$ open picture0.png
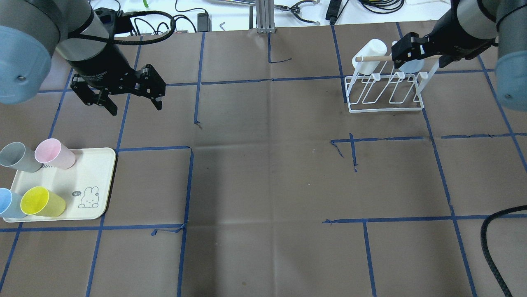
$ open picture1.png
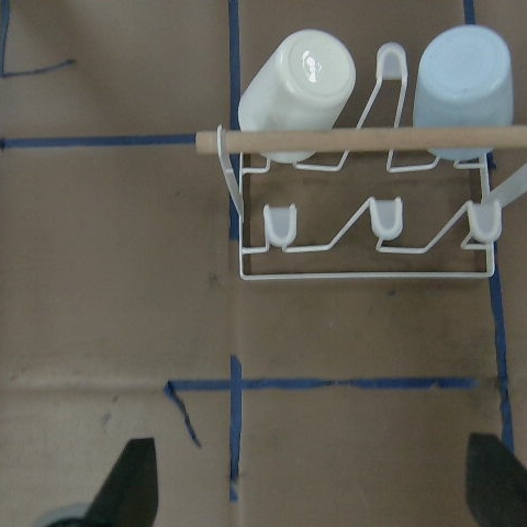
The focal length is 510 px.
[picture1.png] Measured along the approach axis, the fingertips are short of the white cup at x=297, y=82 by one hundred ninety-four millimetres.
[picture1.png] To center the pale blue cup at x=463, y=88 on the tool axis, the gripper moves one hundred eighteen millimetres right and one hundred fifty-five millimetres up.
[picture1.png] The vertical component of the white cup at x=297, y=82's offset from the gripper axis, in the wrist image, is one hundred fifty-six millimetres up.
